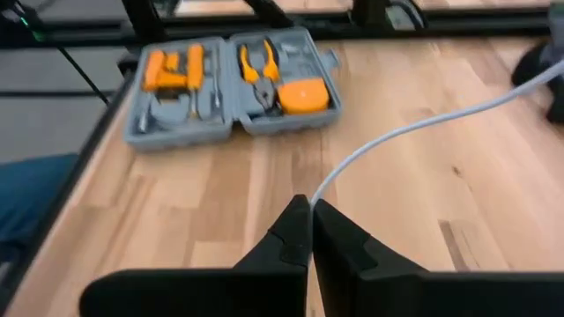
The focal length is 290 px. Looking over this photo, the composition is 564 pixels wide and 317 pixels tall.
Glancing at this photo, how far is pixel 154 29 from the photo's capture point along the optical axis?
0.450 meters

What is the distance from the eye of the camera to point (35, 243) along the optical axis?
0.840ft

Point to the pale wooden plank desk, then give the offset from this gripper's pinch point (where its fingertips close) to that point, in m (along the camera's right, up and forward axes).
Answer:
(387, 230), offset (0.083, -0.044, 0.145)

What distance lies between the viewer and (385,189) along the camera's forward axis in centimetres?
28.1

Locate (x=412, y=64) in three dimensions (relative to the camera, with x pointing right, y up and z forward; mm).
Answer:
(189, 139, 413)

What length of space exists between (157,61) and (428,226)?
39.5cm

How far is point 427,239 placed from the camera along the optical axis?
0.813 ft

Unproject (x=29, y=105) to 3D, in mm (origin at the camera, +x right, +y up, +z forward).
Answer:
(-1382, 299, 1538)

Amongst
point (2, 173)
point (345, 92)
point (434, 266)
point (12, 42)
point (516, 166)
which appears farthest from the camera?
point (12, 42)

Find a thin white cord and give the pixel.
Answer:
(414, 125)

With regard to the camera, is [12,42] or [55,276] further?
[12,42]

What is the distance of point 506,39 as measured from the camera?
450 mm

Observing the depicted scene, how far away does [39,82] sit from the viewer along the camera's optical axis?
5.464ft

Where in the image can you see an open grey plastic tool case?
[231,84]

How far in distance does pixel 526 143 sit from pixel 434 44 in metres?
0.213

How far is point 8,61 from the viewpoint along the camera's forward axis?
1.815 meters

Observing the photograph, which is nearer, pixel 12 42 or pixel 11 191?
pixel 11 191

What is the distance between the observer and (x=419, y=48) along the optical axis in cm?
43.9

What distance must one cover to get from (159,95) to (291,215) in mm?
326

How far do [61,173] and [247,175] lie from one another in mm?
324
